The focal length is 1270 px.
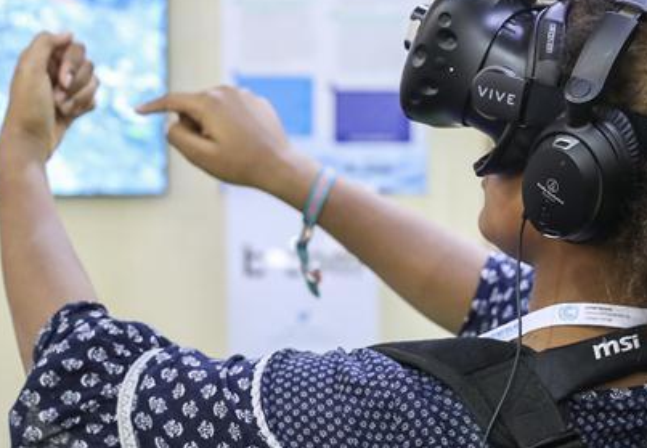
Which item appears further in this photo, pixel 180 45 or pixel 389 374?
pixel 180 45

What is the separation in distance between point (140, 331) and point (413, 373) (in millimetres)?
245

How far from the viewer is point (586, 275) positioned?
106 cm

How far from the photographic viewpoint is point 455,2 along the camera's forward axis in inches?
43.0

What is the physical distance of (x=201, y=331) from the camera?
2.64 metres

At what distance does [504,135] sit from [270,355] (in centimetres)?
27

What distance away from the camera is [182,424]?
1.01 meters

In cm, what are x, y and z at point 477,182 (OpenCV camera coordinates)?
(32, -9, 270)

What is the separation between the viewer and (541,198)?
0.97 m

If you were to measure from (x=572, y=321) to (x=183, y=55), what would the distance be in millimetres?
1706

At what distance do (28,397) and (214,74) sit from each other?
5.32ft

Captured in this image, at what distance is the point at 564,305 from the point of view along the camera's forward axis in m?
1.04

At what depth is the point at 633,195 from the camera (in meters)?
0.98

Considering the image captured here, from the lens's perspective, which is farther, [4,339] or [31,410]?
[4,339]

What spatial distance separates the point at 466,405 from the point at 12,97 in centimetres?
59

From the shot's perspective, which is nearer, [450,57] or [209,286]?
[450,57]

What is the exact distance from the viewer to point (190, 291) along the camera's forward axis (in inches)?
104

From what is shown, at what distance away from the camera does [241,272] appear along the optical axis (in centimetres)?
264

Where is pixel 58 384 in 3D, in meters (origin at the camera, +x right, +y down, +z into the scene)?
(-0.22, 0.14, 1.06)

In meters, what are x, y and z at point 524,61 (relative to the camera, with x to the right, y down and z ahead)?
(0.16, -0.13, 1.04)

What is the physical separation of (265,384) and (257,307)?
5.35ft
